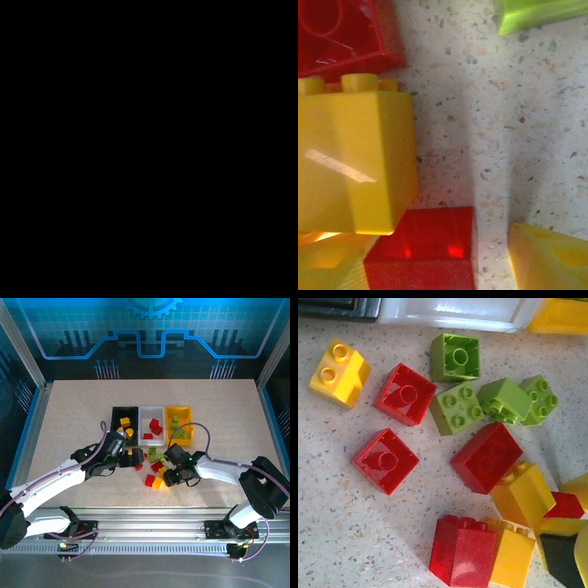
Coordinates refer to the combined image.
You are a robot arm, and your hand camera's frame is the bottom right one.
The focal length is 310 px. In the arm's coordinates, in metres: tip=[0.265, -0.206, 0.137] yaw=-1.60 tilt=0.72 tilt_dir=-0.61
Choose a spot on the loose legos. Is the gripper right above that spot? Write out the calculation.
Loose legos: at (404, 393)
Where the gripper would land: (342, 494)
Error right in the image ≈ 0.036 m
Error up in the image ≈ 0.069 m
Image right, in the arm's axes = (cos(yaw), sin(yaw)) = (cos(-1.60), sin(-1.60)) = (-0.029, -1.000)
Image up, in the arm's axes = (-sin(yaw), cos(yaw)) = (1.000, -0.029)
Move = error right × image right + error up × image up = 0.036 × (-0.029, -1.000) + 0.069 × (1.000, -0.029) = (0.068, -0.038) m
Target = tip + move = (0.265, -0.206) + (0.068, -0.038) = (0.333, -0.244) m
Distance to move = √(0.068² + (-0.038)²) = 0.078 m
Lined up (within 0.02 m)? 0.078 ≥ 0.02, so no
